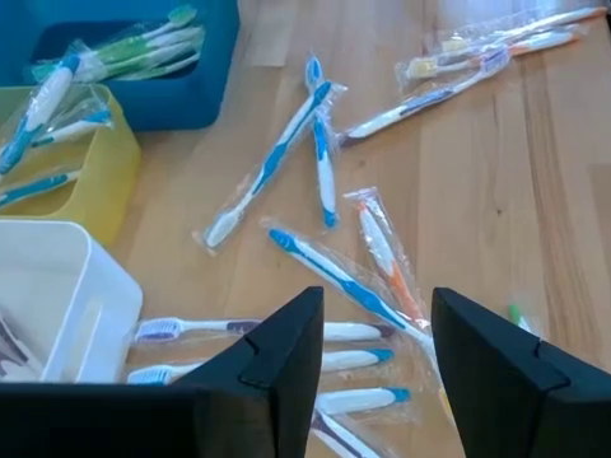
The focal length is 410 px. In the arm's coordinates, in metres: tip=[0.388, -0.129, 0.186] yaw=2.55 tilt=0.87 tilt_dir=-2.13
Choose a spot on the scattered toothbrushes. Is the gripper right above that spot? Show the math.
Scattered toothbrushes: pixel (335, 275)
Going straight down, the gripper lands at: (366, 401)
Offset right in the picture ≈ -0.020 m
Offset up in the picture ≈ 0.088 m
Picture right, in the arm's axes = (cos(yaw), sin(yaw)) = (cos(2.55), sin(2.55)) = (-0.830, 0.558)
Picture up, in the arm's axes = (-sin(yaw), cos(yaw)) = (-0.558, -0.830)
Move = offset right · picture right + offset up · picture up = -0.020 · (-0.830, 0.558) + 0.088 · (-0.558, -0.830) = (-0.033, -0.084) m
Goal = tip + move = (0.388, -0.129) + (-0.033, -0.084) = (0.355, -0.213) m
Length of the move = √((-0.033)² + (-0.084)²) = 0.090 m
Lined up (within 0.02 m)? 0.090 ≥ 0.02, so no
